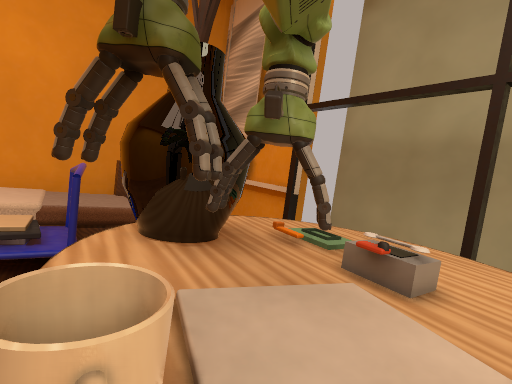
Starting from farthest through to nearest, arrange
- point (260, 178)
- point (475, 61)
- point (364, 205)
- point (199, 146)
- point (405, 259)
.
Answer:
point (260, 178) > point (364, 205) > point (475, 61) > point (405, 259) > point (199, 146)

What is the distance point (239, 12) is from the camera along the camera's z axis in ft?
8.709

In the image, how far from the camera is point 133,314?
178mm

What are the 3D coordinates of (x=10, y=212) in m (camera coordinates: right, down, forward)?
(-1.289, 0.108, 1.464)

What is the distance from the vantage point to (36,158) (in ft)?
6.880

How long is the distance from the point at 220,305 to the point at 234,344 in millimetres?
66

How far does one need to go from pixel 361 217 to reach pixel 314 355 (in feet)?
5.920

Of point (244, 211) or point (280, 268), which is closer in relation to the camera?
point (280, 268)

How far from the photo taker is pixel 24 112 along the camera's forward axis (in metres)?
2.022

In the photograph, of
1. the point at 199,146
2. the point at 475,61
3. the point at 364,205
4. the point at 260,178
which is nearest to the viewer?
the point at 199,146

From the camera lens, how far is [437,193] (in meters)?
1.537

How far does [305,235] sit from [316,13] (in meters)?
0.520

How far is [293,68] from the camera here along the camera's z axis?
0.343 m

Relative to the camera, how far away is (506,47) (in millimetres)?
1003

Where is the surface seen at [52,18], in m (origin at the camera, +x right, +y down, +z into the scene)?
(-1.486, -1.267, 2.036)

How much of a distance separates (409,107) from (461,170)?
19.17 inches

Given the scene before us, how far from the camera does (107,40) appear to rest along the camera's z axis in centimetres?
25.0

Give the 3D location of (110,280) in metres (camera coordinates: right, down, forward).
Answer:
(-0.093, 0.056, 0.178)

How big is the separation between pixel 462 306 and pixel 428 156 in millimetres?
1388

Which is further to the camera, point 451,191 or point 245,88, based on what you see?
point 245,88

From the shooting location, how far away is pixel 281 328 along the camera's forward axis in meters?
0.269

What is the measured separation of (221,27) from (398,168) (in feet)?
7.206
